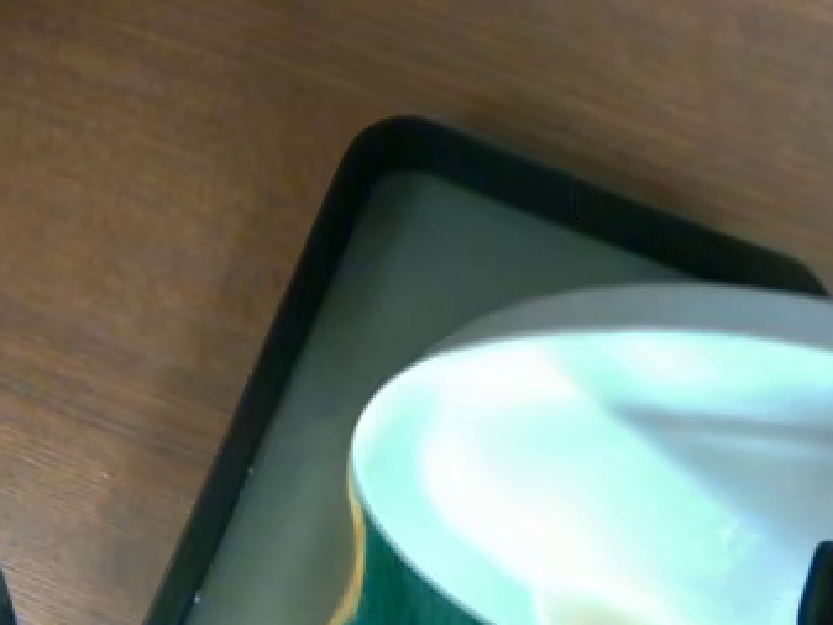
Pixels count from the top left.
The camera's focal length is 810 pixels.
Prompt: Measure the sideways offset of the narrow dark tray at (401,144) from the jaws. Report lengths in centimetres.
Response: left: 0.4 cm

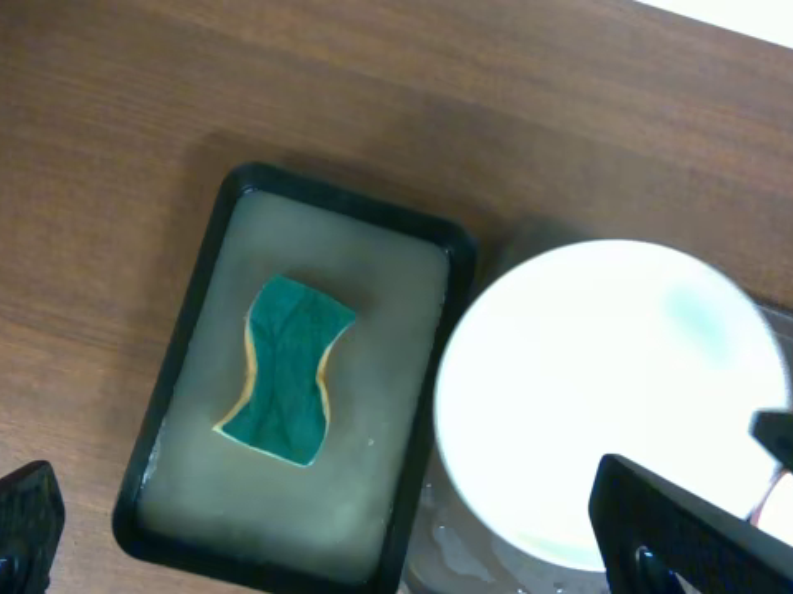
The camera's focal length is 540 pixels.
Prompt: Measure the sideways offset of the narrow dark tray at (157,550) from the jaws. Report lengths in centimetres.
Response: left: 11.4 cm

